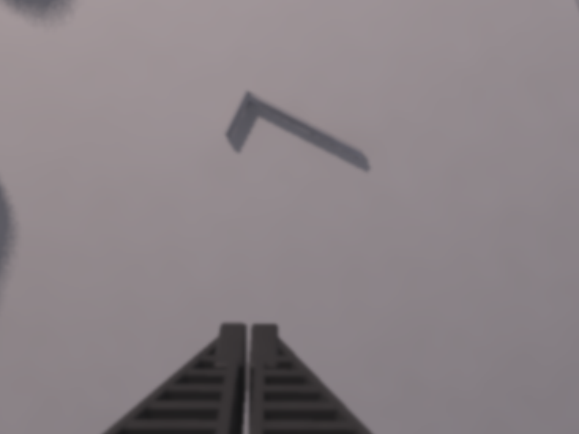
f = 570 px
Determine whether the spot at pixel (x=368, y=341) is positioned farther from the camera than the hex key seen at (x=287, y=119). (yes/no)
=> yes
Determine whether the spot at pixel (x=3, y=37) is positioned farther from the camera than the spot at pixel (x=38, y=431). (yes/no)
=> no
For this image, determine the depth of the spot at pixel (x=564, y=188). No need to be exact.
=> ~217 mm
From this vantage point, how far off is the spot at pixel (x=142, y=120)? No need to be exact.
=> ~209 mm
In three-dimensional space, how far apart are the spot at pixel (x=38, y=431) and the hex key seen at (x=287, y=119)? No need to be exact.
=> ~172 mm
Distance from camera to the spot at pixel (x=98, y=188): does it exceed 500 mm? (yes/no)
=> no
